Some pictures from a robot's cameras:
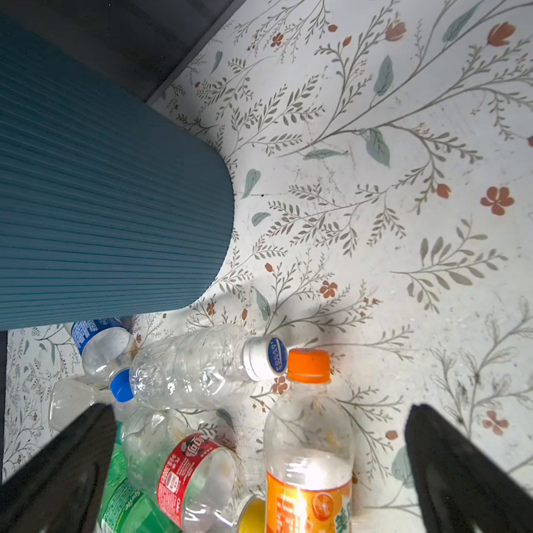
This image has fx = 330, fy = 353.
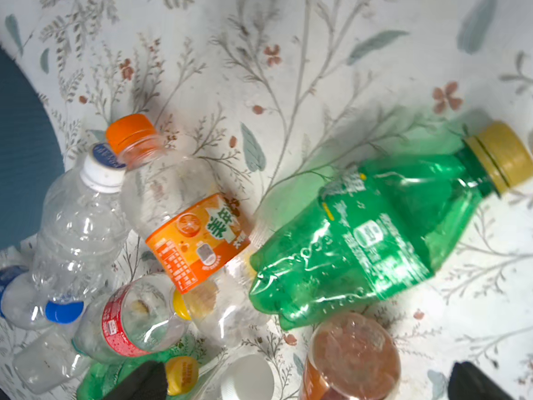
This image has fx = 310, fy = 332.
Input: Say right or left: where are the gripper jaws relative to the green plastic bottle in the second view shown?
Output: left
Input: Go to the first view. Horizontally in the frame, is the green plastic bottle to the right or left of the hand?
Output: left
